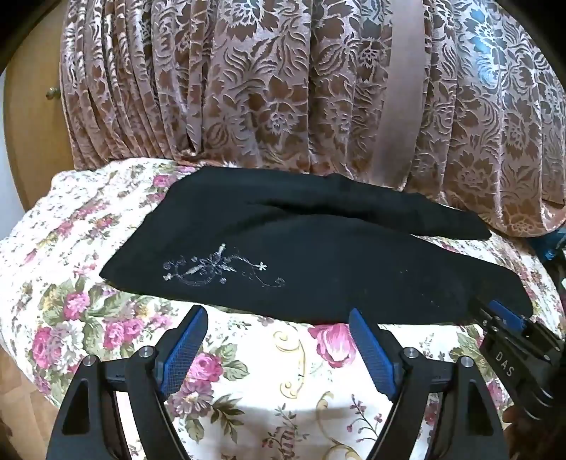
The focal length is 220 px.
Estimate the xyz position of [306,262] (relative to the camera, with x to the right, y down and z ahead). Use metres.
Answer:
(0.037, 0.021, 0.286)

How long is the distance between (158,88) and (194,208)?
362 mm

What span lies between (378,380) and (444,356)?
22.1cm

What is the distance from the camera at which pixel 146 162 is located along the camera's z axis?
51.5 centimetres

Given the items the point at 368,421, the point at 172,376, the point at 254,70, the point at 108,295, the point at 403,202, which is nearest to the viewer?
the point at 172,376

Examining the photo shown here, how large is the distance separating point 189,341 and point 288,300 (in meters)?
0.17

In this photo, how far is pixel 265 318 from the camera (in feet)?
0.76

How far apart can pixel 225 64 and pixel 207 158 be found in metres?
0.28

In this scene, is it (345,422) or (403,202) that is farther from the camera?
(403,202)

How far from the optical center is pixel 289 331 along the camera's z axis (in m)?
0.22

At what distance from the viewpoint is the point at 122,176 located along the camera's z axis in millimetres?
483

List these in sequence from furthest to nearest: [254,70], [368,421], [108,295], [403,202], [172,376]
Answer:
[403,202]
[254,70]
[108,295]
[368,421]
[172,376]

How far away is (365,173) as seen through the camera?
0.54 metres

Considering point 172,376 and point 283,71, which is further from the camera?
point 283,71

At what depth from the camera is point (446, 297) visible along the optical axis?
255 millimetres

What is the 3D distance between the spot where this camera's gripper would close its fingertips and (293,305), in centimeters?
11.4

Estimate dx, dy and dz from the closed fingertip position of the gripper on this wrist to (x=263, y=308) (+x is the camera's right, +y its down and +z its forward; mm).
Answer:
(-17, 34, 104)

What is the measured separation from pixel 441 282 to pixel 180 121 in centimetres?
67.3

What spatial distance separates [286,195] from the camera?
0.38 metres

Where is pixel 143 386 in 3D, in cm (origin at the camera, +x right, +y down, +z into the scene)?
(-4.3, 4.5, 4.8)

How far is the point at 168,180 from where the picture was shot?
46.3 cm

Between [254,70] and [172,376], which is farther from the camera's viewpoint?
[254,70]

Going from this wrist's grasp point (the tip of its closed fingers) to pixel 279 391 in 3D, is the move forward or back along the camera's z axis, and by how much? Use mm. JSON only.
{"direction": "forward", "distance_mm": 36}

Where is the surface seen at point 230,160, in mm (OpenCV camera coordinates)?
(-129, -234, 547)

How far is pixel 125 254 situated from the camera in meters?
0.26

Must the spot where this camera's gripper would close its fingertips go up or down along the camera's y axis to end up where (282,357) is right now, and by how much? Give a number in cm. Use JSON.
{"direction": "down", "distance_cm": 7.5}

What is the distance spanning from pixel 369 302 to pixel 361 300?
0.01 m
